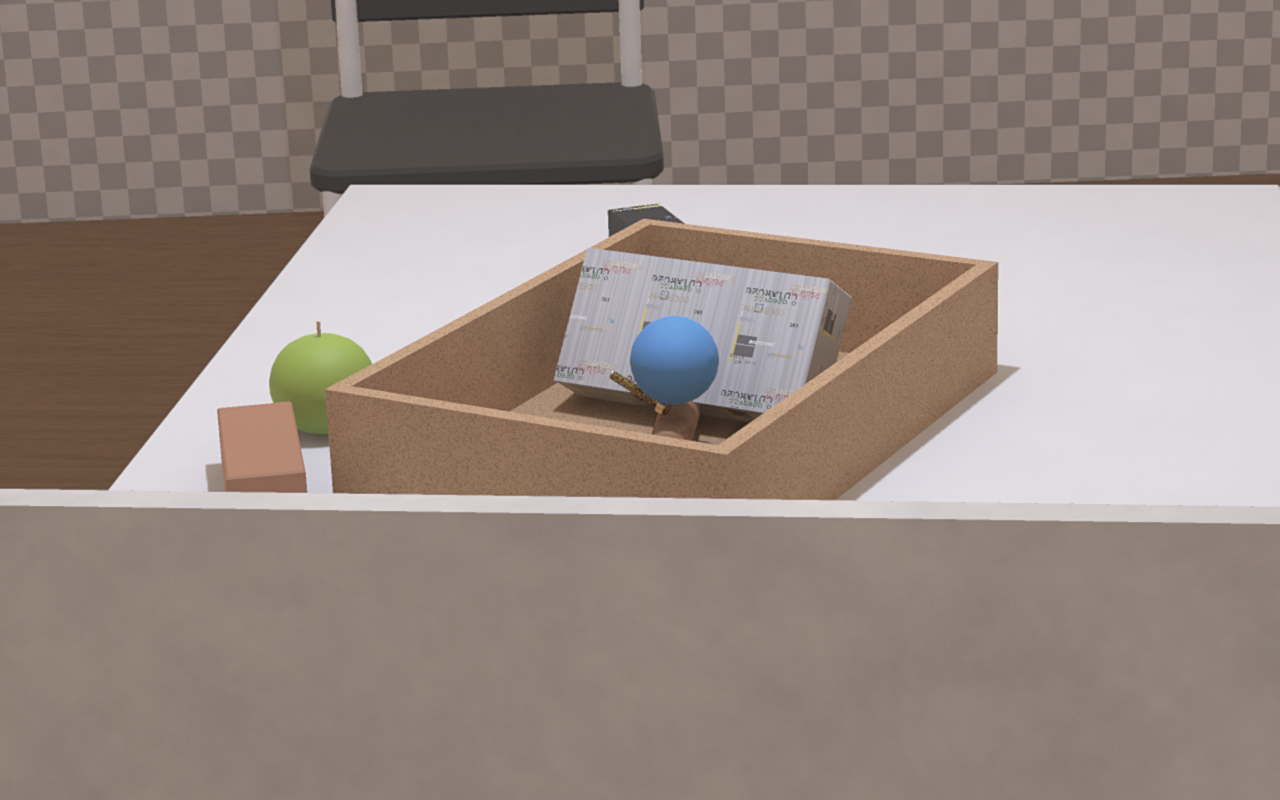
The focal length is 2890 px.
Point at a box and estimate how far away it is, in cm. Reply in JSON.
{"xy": [730, 303], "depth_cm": 178.2}
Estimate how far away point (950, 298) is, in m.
1.792
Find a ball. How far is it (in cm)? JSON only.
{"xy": [674, 360], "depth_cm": 170.4}
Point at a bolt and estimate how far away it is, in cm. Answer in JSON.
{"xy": [640, 393], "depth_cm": 174.8}
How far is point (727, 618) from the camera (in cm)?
128.3
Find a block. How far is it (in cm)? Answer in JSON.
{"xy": [261, 449], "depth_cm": 168.6}
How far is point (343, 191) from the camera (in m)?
3.560
